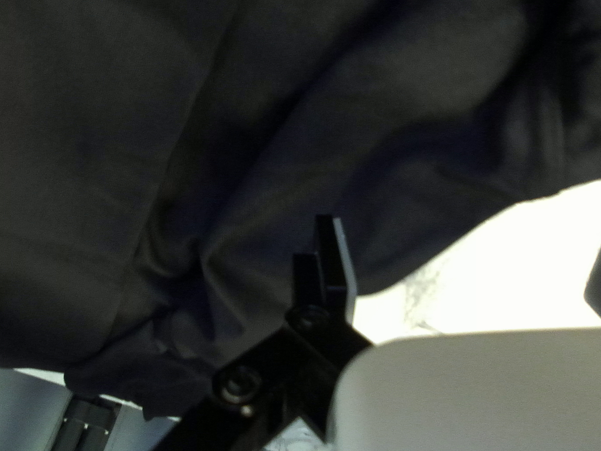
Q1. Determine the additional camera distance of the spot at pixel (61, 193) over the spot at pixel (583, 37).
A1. My estimate is 93 millimeters.

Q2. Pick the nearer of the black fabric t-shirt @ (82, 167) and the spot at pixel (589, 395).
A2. The spot at pixel (589, 395).

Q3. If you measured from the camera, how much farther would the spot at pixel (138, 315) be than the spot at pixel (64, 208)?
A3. Depth difference is 77 millimeters.

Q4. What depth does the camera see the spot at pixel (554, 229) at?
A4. Depth: 206 millimeters.

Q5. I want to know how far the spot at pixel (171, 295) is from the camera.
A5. The camera is 260 millimeters from the spot at pixel (171, 295).

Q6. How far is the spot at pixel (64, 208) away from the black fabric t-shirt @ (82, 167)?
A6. It's about 34 millimeters.

